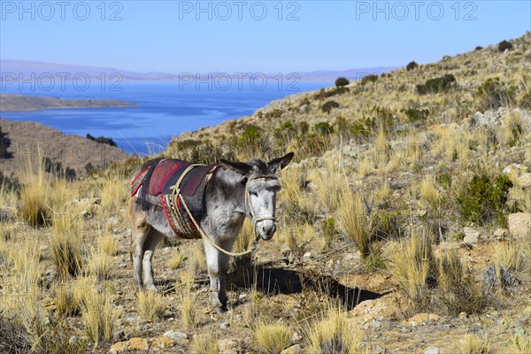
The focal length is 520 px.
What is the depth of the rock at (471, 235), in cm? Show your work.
Edge pixels: (471, 227), (471, 244)
Physical size: about 22.8 cm
Size in the image = 244 - 227 = 17 px
Depth = focal length * physical size / size in the image = 520 * 22.8 / 17 = 697.4 cm
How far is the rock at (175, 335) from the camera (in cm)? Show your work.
Edge pixels: (163, 333), (187, 337)
Physical size: about 25.2 cm
Size in the image = sqrt((187 - 163)^2 + (337 - 333)^2) = 24 px
Depth = focal length * physical size / size in the image = 520 * 25.2 / 24 = 546.0 cm
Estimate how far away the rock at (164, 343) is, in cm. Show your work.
Edge pixels: (151, 343), (174, 342)
Physical size: about 22.3 cm
Size in the image = sqrt((174 - 151)^2 + (343 - 342)^2) = 23 px
Depth = focal length * physical size / size in the image = 520 * 22.3 / 23 = 504.2 cm
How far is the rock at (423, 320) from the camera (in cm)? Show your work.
Edge pixels: (407, 322), (438, 315)
Physical size: about 33.0 cm
Size in the image = sqrt((438 - 407)^2 + (322 - 315)^2) = 32 px
Depth = focal length * physical size / size in the image = 520 * 33.0 / 32 = 536.2 cm
